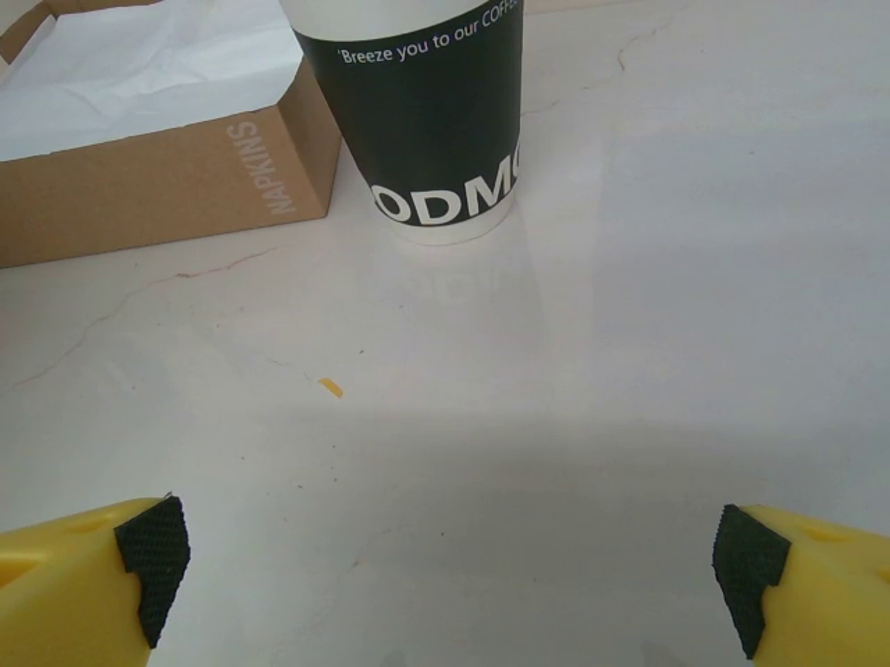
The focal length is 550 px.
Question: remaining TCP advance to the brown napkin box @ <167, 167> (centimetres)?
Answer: 17.1 centimetres.

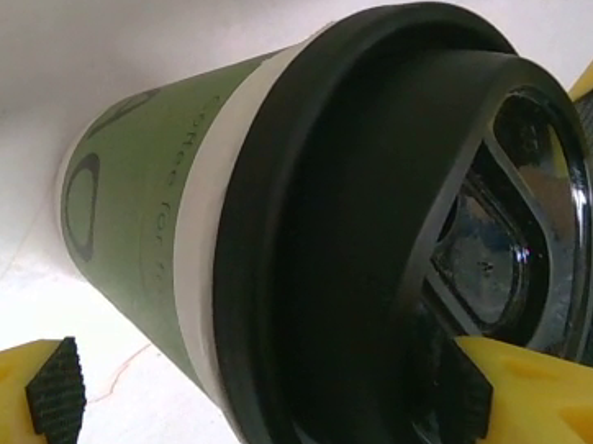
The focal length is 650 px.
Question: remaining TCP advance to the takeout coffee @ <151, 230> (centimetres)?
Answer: 2.7 centimetres.

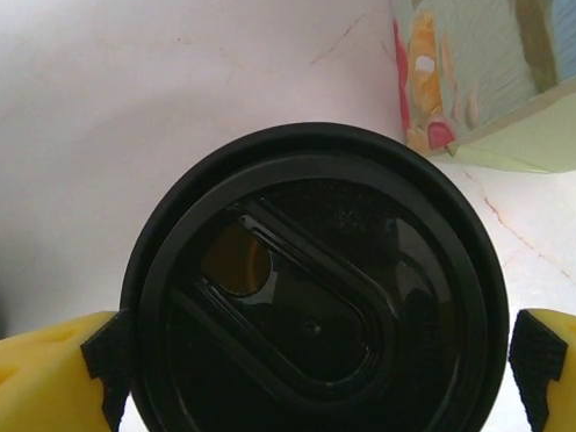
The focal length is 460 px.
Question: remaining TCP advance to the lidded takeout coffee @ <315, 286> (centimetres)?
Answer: 1.2 centimetres.

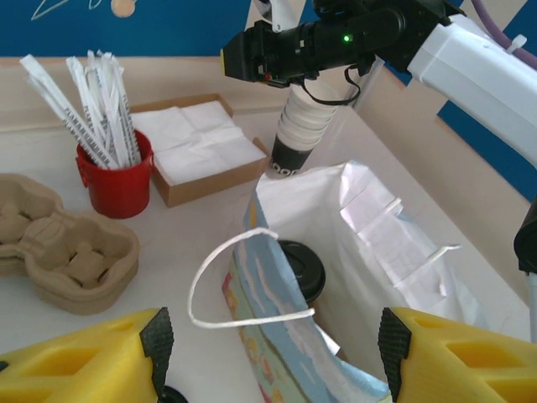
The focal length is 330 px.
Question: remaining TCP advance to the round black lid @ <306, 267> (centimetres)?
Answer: 25.9 centimetres.

